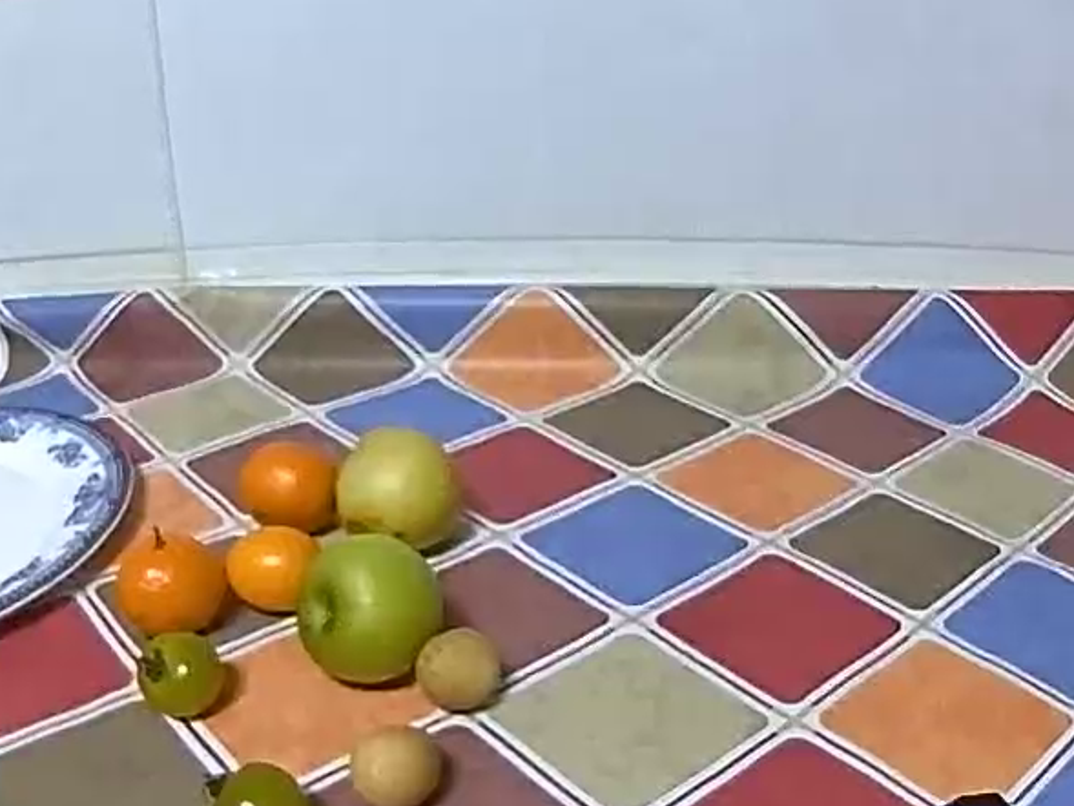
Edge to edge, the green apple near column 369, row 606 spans 5 centimeters.
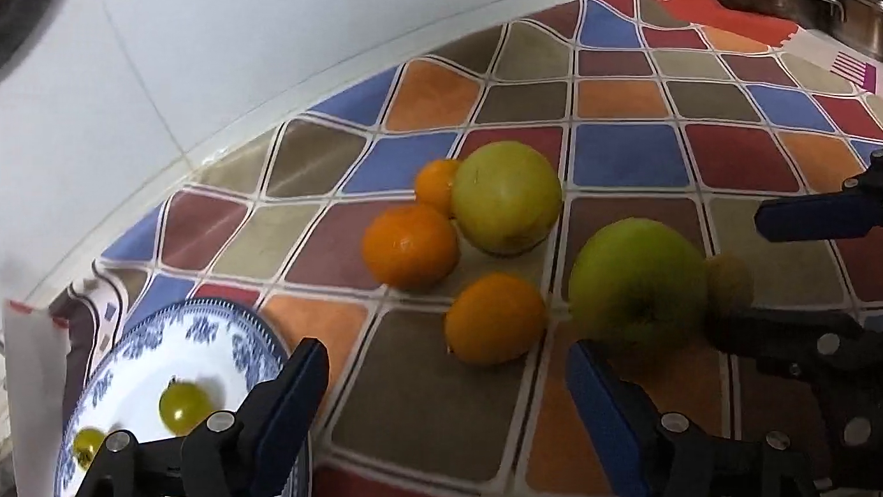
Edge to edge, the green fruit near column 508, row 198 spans 5 centimeters.
